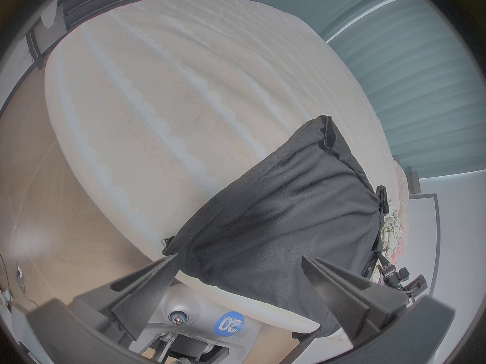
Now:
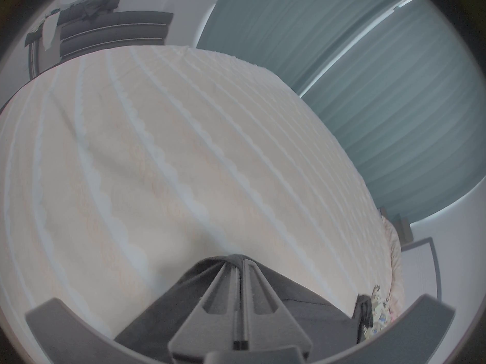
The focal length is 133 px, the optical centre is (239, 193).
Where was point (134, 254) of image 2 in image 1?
[295, 98]
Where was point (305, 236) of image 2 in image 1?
[346, 124]
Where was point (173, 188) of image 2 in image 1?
[297, 79]
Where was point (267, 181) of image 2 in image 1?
[326, 91]
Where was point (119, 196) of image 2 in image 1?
[280, 75]
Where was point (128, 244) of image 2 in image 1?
[292, 94]
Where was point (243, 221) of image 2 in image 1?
[323, 102]
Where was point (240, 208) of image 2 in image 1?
[321, 97]
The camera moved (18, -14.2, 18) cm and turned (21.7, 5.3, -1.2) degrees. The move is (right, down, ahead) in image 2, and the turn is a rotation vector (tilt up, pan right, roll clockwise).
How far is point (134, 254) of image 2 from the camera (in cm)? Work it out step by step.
Match in image 1: (295, 98)
Lens distortion: too large to triangulate
Depth ≈ 9.3 cm
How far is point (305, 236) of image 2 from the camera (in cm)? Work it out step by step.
Match in image 1: (346, 124)
Lens distortion: too large to triangulate
Depth ≈ 20.6 cm
